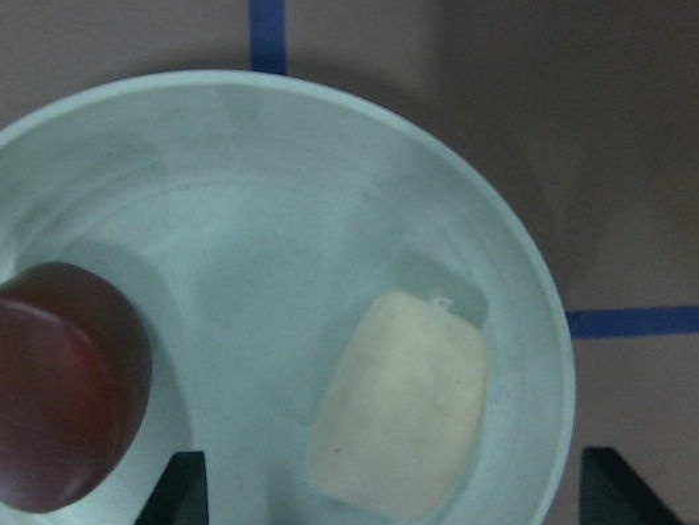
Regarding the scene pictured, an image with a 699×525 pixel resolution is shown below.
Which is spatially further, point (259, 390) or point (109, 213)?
point (259, 390)

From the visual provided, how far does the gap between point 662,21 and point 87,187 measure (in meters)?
0.17

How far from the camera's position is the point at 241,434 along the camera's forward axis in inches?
8.02

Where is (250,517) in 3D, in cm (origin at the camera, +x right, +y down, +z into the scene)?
(-3.4, 8.8, 21.3)

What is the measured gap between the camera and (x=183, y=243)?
18.3 cm

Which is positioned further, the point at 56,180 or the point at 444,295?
the point at 444,295

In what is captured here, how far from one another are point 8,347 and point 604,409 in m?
0.19

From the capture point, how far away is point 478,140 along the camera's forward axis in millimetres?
184

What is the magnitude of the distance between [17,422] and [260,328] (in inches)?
2.78

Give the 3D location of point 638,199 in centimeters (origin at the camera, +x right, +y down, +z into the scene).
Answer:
(9.2, -2.0, 19.3)

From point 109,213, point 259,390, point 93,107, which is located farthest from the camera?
point 259,390

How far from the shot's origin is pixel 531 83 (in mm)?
180

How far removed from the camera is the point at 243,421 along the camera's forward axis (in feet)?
0.66

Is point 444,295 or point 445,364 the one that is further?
point 444,295

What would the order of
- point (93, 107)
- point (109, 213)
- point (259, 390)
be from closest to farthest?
1. point (93, 107)
2. point (109, 213)
3. point (259, 390)

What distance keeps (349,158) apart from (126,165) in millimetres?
63

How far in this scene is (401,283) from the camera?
7.56 inches

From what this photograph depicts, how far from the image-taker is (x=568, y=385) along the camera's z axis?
18.2cm

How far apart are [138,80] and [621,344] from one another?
0.17 meters

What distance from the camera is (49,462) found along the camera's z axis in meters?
0.16

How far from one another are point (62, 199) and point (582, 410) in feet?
0.59

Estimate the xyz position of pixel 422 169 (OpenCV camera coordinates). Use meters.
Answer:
(0.020, -0.025, 0.167)

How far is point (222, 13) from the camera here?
16.8cm
